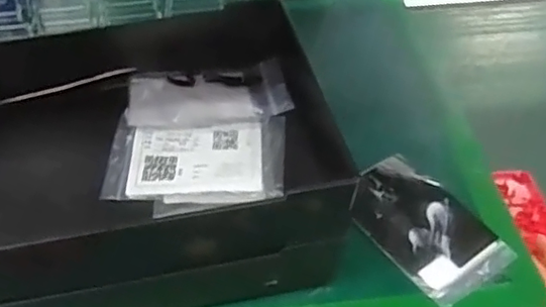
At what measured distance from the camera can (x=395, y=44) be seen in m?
0.55

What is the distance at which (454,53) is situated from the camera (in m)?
0.78

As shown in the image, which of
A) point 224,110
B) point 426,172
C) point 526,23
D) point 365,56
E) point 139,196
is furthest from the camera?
point 526,23

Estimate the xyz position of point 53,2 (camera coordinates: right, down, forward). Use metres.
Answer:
(-0.140, -0.097, 0.380)

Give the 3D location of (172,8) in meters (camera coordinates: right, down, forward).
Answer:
(-0.068, -0.098, 0.407)

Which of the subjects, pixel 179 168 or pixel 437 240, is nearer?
pixel 179 168

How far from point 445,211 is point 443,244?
1.08 inches

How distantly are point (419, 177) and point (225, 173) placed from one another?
0.527ft

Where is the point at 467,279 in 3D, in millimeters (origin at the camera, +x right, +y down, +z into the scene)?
(124, 80, 403)

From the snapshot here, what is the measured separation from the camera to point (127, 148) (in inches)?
14.79

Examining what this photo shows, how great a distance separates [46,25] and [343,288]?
0.26 m

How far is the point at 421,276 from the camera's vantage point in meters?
0.40

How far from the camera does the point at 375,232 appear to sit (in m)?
0.42

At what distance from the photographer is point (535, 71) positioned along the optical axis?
77.7 cm

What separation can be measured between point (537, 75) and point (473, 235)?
16.89 inches

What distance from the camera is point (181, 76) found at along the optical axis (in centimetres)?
42.1

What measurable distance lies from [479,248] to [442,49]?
413mm

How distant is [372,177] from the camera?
450 mm

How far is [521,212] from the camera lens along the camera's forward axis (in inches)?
22.47

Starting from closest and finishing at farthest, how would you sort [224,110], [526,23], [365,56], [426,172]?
[224,110] → [426,172] → [365,56] → [526,23]

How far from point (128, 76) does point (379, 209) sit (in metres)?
0.20

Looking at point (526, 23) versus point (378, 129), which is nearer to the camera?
point (378, 129)

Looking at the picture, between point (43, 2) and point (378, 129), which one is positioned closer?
point (43, 2)
